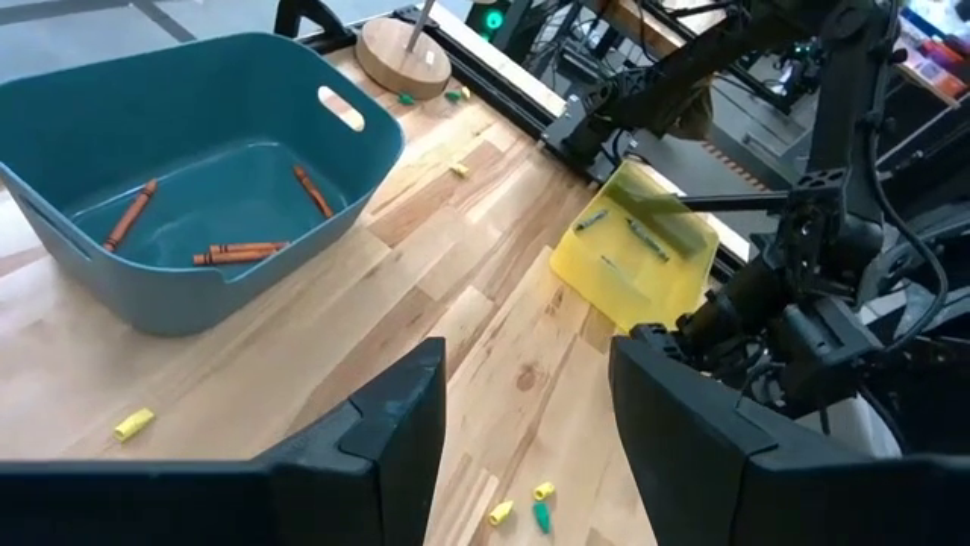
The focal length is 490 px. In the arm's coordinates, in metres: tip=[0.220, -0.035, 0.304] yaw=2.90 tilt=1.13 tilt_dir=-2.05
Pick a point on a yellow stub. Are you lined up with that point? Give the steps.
Yellow stub: pixel (129, 426)
Going straight down, the gripper lands: below the picture
Error right in the picture ≈ -0.128 m
Error up in the picture ≈ 0.085 m
Picture right, in the arm's axes = (cos(yaw), sin(yaw)) = (cos(2.90), sin(2.90)) = (-0.971, 0.239)
Picture up, in the arm's axes = (-sin(yaw), cos(yaw)) = (-0.239, -0.971)
Move = error right · picture right + error up · picture up = -0.128 · (-0.971, 0.239) + 0.085 · (-0.239, -0.971) = (0.104, -0.113) m
Goal = tip + move = (0.220, -0.035) + (0.104, -0.113) = (0.324, -0.148) m
Length of the move = √(0.104² + (-0.113)²) = 0.154 m
Lined up (within 0.02 m)? 0.154 ≥ 0.02, so no
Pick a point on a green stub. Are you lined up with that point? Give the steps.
Green stub: pixel (540, 508)
Going straight down, the gripper lands: below the picture
Error right in the picture ≈ 0.197 m
Error up in the picture ≈ 0.075 m
Picture right, in the arm's axes = (cos(yaw), sin(yaw)) = (cos(2.90), sin(2.90)) = (-0.971, 0.239)
Picture up, in the arm's axes = (-sin(yaw), cos(yaw)) = (-0.239, -0.971)
Move = error right · picture right + error up · picture up = 0.197 · (-0.971, 0.239) + 0.075 · (-0.239, -0.971) = (-0.209, -0.026) m
Goal = tip + move = (0.220, -0.035) + (-0.209, -0.026) = (0.011, -0.061) m
Length of the move = √((-0.209)² + (-0.026)²) = 0.211 m
Lined up (within 0.02 m)? 0.211 ≥ 0.02, so no
